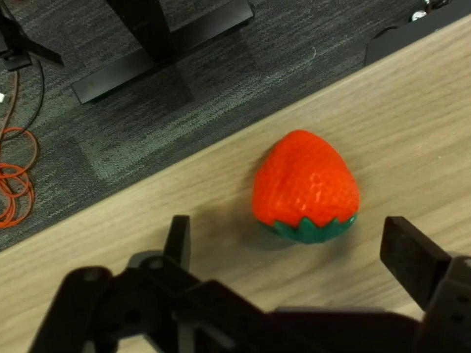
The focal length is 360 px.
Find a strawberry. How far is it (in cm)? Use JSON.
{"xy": [306, 194], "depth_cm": 14.7}
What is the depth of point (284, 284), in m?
0.191
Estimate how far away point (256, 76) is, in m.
1.221
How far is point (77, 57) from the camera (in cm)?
118.5
